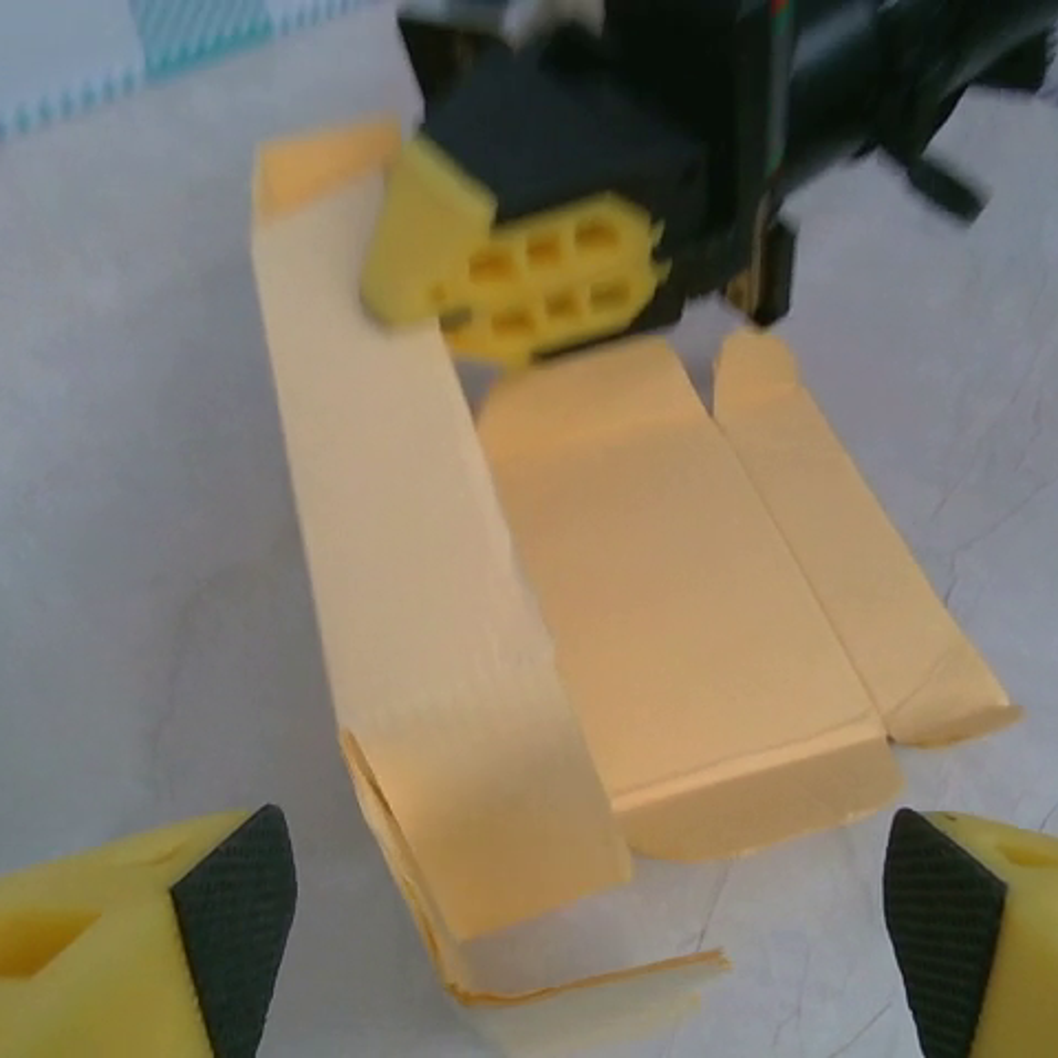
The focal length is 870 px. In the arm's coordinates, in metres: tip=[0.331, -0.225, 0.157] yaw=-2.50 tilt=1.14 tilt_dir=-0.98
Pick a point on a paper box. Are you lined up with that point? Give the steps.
Paper box: at (640, 618)
Where the gripper would land if lowered vertically: below the picture
Gap right in the picture ≈ 0.033 m
Gap up in the picture ≈ 0.121 m
Picture right, in the arm's axes = (cos(yaw), sin(yaw)) = (cos(-2.50), sin(-2.50)) = (-0.801, -0.598)
Picture up, in the arm's axes = (-sin(yaw), cos(yaw)) = (0.598, -0.801)
Move = gap right · picture right + gap up · picture up = 0.033 · (-0.801, -0.598) + 0.121 · (0.598, -0.801) = (0.046, -0.117) m
Target = tip + move = (0.331, -0.225) + (0.046, -0.117) = (0.377, -0.342) m
Distance to move = √(0.046² + (-0.117)²) = 0.126 m
Lined up (within 0.02 m)? 0.126 ≥ 0.02, so no
